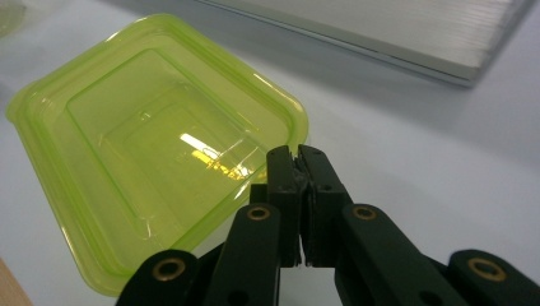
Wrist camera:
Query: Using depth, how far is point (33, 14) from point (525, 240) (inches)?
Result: ~18.6 inches
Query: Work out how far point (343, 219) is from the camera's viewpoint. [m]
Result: ~0.070 metres
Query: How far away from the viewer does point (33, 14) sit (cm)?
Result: ~31.2 centimetres
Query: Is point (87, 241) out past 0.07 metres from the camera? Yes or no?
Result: yes
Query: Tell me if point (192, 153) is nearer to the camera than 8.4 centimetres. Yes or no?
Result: no
